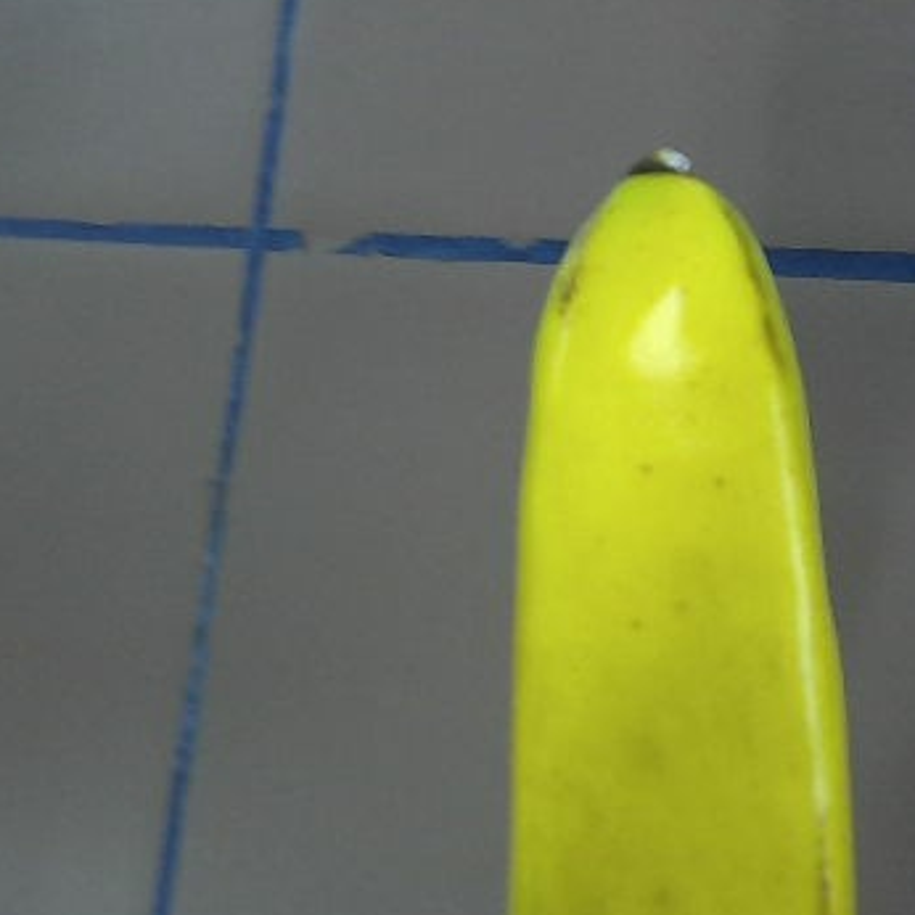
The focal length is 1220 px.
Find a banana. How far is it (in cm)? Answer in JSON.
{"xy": [683, 911], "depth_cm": 12.9}
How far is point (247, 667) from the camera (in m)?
0.53
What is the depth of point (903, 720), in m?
0.40
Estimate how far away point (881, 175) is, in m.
0.42
